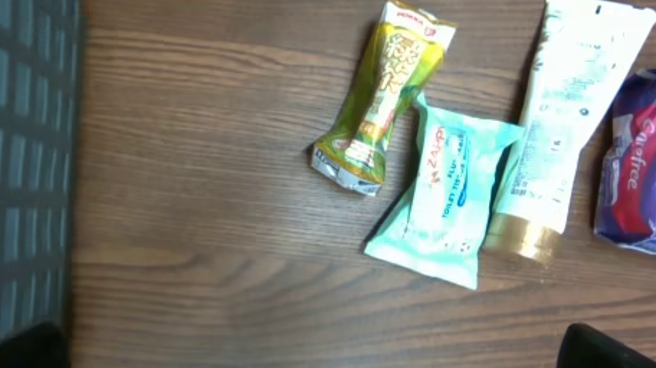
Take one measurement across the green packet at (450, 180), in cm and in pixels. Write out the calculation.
Real size ≈ 11.7 cm
Endpoints: (420, 271), (471, 118)
Size in pixels = √((471 − 420)² + (271 − 118)²) = 161 px
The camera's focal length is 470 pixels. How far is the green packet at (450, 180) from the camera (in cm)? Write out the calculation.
Distance = focal length × real size / size in pixels = 470 × 11.7 / 161 = 34.2 cm
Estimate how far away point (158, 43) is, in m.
0.351
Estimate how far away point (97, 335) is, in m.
0.338
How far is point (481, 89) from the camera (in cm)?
36.4
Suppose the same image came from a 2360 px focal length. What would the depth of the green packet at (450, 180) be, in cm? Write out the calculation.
Distance = focal length × real size / size in pixels = 2360 × 11.7 / 161 = 171.5 cm
